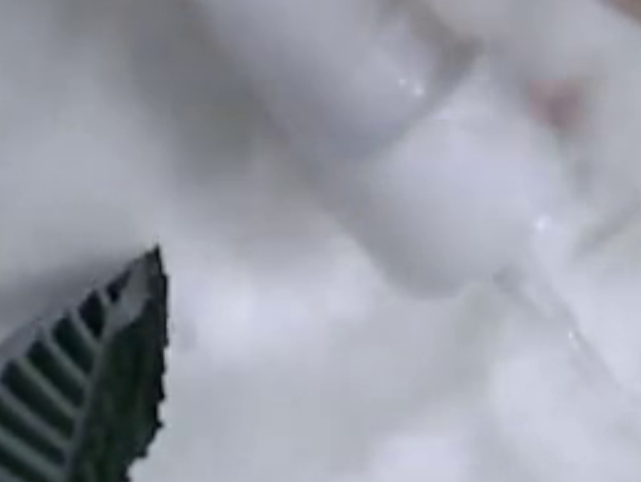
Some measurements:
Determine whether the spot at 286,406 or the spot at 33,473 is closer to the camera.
The spot at 33,473 is the nearer one.
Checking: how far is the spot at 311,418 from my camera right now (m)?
I'd estimate 0.135 metres.
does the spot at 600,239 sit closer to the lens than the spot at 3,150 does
no
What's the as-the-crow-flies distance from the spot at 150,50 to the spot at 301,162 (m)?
My estimate is 0.022 metres.
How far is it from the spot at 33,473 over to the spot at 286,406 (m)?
They're about 0.042 metres apart.
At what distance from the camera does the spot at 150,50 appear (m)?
0.118 metres.
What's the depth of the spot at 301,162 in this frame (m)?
Roughly 0.127 metres from the viewpoint.
